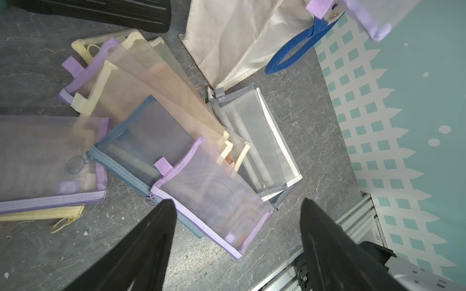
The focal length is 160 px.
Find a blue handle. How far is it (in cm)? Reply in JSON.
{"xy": [316, 31], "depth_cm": 23.8}
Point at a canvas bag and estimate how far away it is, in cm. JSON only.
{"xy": [237, 31], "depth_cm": 28.3}
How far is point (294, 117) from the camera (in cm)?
49.4
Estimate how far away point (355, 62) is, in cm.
55.6
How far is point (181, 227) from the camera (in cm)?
30.1
